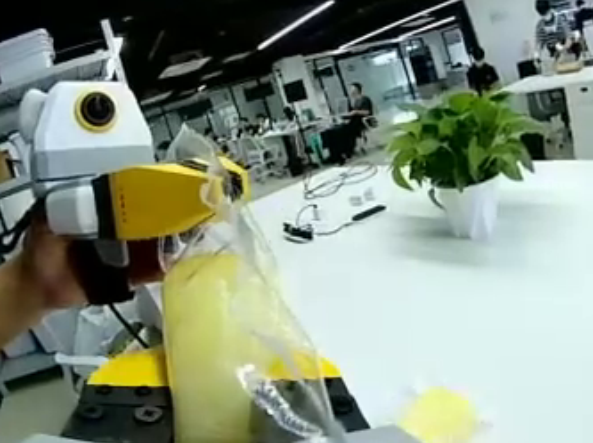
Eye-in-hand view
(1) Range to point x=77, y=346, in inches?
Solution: Approximately 42.0 in.
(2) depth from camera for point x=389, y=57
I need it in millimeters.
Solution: Approximately 5220 mm.
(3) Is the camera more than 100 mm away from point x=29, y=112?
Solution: Yes.
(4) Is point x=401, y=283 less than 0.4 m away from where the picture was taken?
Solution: No.
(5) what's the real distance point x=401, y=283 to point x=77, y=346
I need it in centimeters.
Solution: Approximately 103.6 cm.
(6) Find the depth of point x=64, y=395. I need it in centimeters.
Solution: Approximately 163.1 cm.
